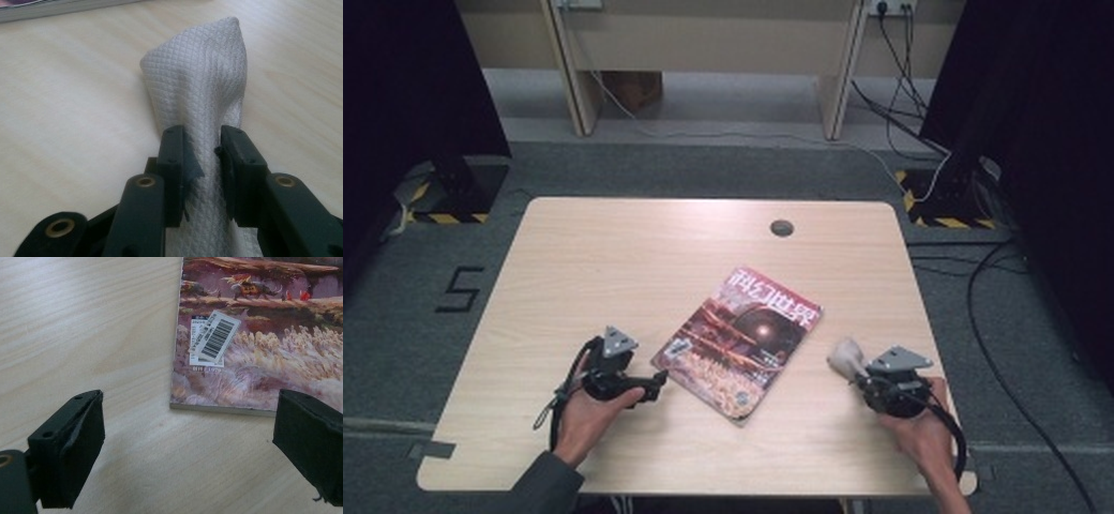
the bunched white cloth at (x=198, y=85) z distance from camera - 98 mm
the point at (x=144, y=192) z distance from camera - 63 mm
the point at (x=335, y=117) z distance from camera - 145 mm
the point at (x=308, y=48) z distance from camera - 168 mm
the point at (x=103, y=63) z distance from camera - 137 mm
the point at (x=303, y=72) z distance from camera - 157 mm
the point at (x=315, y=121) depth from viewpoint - 142 mm
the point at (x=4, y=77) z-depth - 125 mm
